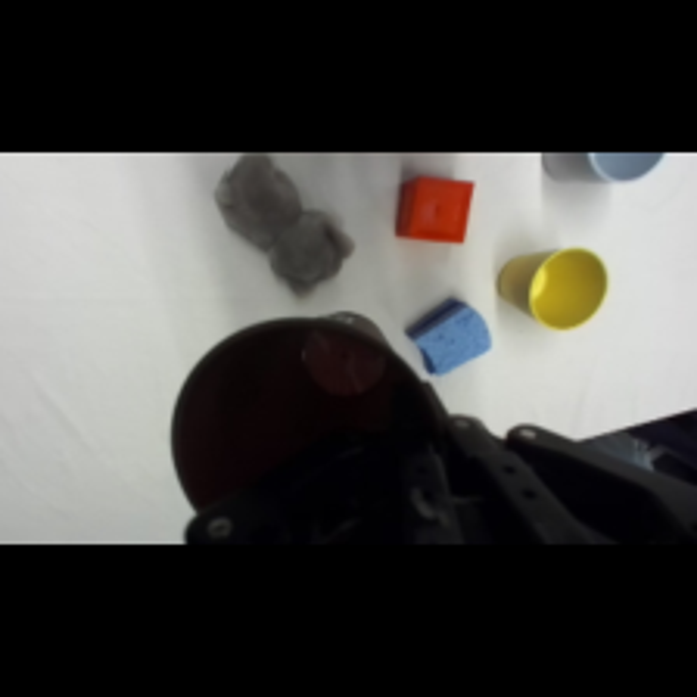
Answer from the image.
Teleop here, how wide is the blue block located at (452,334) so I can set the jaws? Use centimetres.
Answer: That'd be about 7.2cm.
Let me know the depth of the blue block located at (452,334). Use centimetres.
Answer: Its depth is about 40.2cm.
